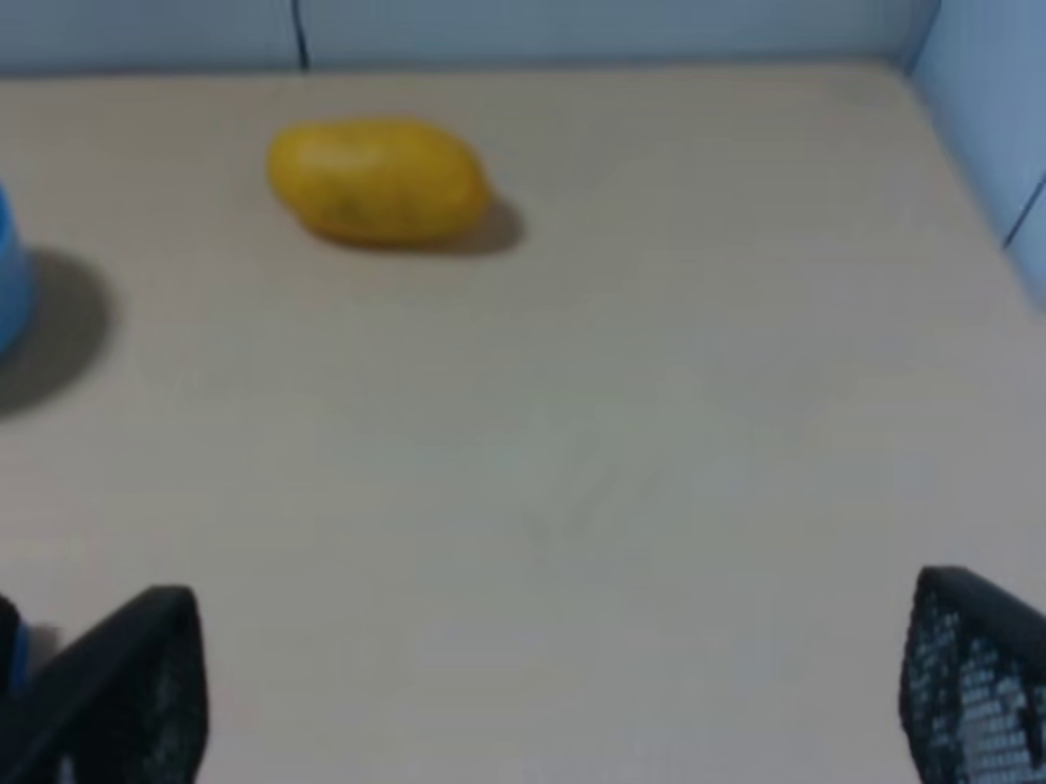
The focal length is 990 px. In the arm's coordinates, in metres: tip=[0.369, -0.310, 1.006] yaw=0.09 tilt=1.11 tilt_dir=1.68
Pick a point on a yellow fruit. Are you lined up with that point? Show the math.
Yellow fruit: pixel (379, 182)
Where the gripper would land if it went straight down: below the picture
Offset right in the picture ≈ -0.070 m
Offset up in the picture ≈ 0.358 m
Picture right, in the arm's axes = (cos(yaw), sin(yaw)) = (cos(0.09), sin(0.09)) = (0.996, 0.090)
Picture up, in the arm's axes = (-sin(yaw), cos(yaw)) = (-0.090, 0.996)
Move = offset right × picture right + offset up × picture up = -0.070 × (0.996, 0.090) + 0.358 × (-0.090, 0.996) = (-0.102, 0.350) m
New position = tip + move = (0.369, -0.310) + (-0.102, 0.350) = (0.267, 0.040) m
Distance to move = √((-0.102)² + 0.350²) = 0.365 m
Lined up (within 0.02 m)? 0.365 ≥ 0.02, so no
